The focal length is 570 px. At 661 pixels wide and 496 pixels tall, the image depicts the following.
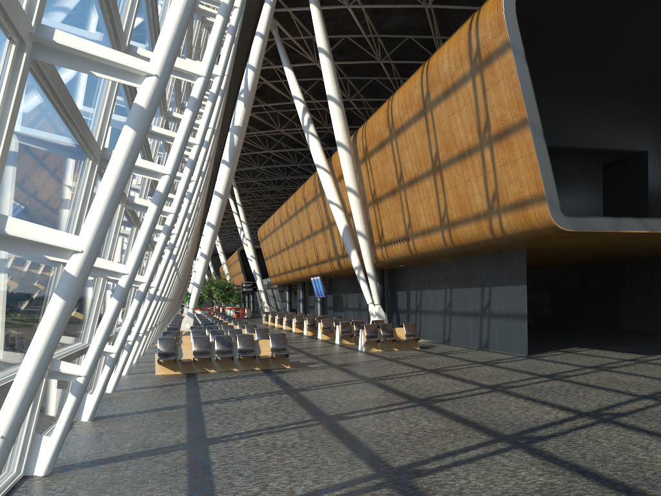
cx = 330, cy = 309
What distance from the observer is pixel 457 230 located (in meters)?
15.9

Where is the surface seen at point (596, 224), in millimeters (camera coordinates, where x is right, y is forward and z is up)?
(5723, 12262, 1839)

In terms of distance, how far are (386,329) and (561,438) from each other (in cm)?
1179

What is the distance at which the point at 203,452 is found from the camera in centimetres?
649

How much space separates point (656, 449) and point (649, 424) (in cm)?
129

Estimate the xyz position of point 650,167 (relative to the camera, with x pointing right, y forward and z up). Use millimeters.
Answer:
(11058, 19635, 4905)

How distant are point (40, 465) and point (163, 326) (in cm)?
2968

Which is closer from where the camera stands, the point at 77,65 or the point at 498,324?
the point at 77,65

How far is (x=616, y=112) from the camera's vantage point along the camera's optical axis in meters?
19.3

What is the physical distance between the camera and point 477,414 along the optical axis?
8.24m

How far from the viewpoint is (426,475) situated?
5469 millimetres

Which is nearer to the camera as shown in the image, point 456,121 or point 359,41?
point 456,121

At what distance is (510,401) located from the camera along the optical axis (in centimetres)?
919

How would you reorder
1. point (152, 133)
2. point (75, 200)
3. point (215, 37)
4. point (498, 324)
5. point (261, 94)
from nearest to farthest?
1. point (75, 200)
2. point (215, 37)
3. point (152, 133)
4. point (498, 324)
5. point (261, 94)

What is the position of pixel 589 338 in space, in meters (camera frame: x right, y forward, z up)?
(9.90, 21.80, -1.08)

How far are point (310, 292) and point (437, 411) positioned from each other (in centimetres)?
3507

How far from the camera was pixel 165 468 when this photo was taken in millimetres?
5886

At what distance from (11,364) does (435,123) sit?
13.3 m

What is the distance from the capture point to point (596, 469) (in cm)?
555

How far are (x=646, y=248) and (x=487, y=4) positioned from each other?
9402 mm

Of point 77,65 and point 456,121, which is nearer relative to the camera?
point 77,65

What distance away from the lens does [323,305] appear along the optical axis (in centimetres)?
3818

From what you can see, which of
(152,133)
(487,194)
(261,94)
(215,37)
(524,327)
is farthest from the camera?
(261,94)
